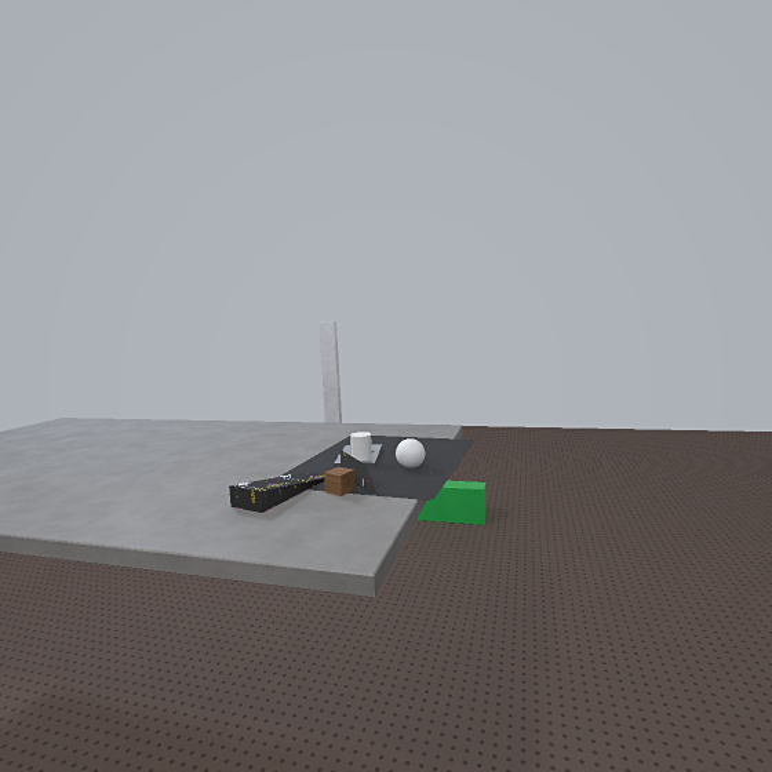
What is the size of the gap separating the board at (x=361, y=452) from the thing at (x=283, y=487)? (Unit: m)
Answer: Approx. 0.04 meters.
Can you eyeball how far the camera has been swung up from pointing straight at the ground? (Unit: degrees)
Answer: Approx. 82°.
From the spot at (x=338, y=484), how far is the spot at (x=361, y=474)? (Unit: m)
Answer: Approx. 0.05 meters.
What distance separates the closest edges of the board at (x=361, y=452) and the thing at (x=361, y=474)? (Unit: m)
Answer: Approx. 0.04 meters.
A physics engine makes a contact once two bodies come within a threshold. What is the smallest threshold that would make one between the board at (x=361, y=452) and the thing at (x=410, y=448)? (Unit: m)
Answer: Approx. 0.05 meters.
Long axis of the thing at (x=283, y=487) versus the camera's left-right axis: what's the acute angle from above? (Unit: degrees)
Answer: Approx. 61°.
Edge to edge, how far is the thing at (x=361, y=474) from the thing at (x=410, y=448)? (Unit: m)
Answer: Approx. 0.09 meters.
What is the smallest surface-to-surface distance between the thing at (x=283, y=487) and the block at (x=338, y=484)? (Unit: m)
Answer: Approx. 0.04 meters.
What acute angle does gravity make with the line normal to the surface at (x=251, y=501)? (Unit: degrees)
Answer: Approx. 90°.
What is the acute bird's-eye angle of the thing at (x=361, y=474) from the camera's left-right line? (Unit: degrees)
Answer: Approx. 64°.
